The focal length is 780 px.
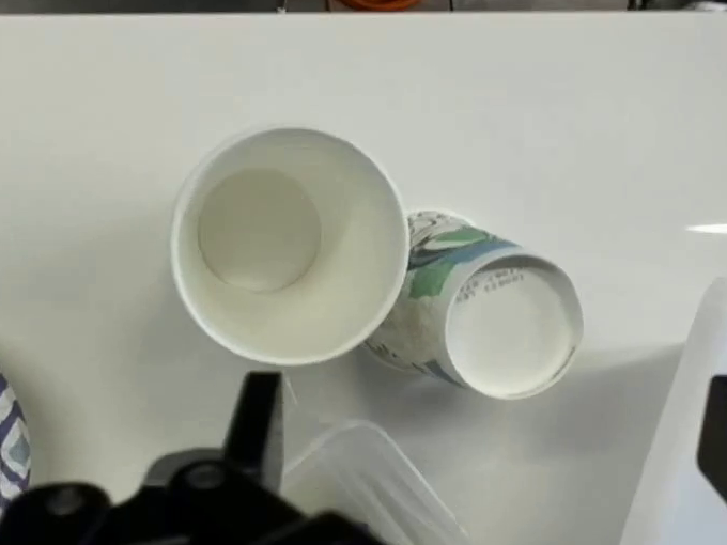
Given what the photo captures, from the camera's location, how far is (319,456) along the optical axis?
1.358ft

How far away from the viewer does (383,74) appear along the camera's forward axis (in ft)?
1.321

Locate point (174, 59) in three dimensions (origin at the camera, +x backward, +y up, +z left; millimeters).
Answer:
(-377, 101, 90)

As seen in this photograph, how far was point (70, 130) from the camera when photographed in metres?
0.369

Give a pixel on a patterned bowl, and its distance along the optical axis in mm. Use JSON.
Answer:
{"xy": [11, 448], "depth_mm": 341}

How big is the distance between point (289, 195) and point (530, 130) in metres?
0.135

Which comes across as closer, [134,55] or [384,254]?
[384,254]

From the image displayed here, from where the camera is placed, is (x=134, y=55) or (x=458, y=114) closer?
(x=134, y=55)

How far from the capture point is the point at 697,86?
445mm

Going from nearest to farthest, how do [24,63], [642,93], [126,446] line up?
[24,63]
[126,446]
[642,93]

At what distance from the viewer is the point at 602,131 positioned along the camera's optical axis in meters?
0.435

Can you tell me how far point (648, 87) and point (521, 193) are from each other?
0.303 feet

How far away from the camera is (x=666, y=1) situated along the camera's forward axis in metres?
1.454

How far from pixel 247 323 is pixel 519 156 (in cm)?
18.3

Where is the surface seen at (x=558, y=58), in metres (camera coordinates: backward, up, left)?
(-0.425, 0.113, -0.103)

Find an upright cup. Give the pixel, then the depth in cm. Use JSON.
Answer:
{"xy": [285, 267], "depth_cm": 39.7}

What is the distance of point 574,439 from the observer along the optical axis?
453mm

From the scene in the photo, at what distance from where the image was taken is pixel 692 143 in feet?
1.470

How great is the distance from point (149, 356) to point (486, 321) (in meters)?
0.174
